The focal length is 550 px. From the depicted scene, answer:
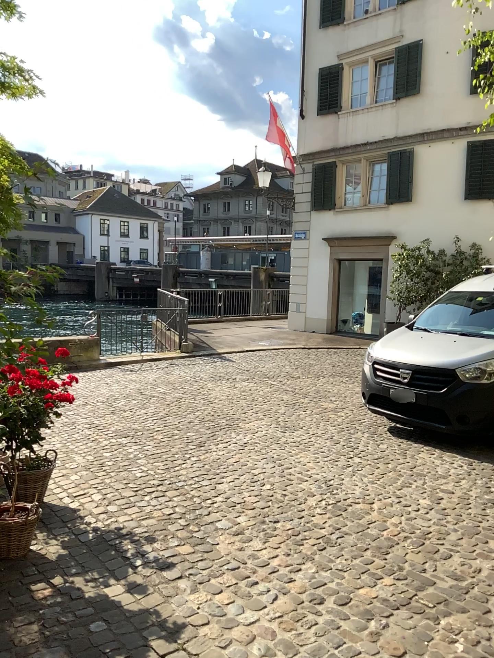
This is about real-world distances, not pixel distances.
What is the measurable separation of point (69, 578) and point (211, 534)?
853 mm

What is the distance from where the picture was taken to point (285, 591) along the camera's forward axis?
2.71 m

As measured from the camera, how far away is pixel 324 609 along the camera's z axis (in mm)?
2566

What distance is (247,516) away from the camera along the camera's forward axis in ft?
11.8

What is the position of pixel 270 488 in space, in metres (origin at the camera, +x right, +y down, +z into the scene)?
(0.17, 1.21, 4.11)

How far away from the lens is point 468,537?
3355mm

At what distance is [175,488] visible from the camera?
408 centimetres

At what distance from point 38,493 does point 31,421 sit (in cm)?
47

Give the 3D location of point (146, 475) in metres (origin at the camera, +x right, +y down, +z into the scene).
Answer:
(-0.81, 1.18, 4.34)

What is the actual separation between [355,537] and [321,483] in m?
0.90

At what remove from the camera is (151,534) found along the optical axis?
132 inches

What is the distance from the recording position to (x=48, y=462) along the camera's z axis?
11.0ft

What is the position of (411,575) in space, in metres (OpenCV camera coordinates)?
(0.86, 1.31, 2.89)

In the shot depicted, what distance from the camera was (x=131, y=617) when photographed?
254 cm

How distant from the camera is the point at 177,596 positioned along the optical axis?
2.70 meters
